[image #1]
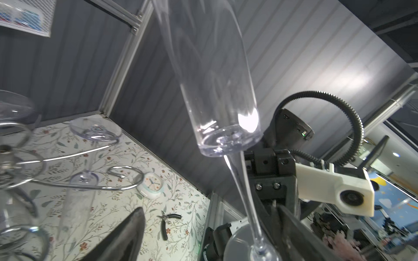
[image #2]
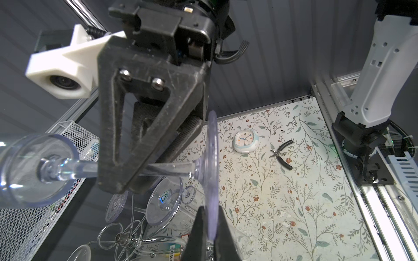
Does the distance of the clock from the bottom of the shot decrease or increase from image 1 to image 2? increase
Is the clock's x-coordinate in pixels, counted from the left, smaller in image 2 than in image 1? no
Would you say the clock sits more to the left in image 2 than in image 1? no
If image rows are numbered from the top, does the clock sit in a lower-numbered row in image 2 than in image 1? yes
